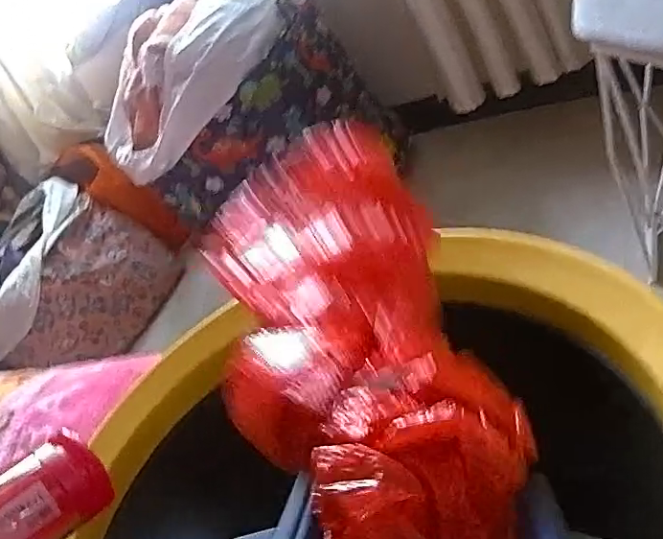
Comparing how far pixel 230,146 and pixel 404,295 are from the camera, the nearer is pixel 404,295.
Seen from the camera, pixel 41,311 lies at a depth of 133.2cm.
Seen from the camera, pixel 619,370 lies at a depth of 16.7cm.
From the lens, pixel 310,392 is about 12.8cm away.
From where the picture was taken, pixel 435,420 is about 10.7cm away.
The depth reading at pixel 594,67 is 115.1cm.
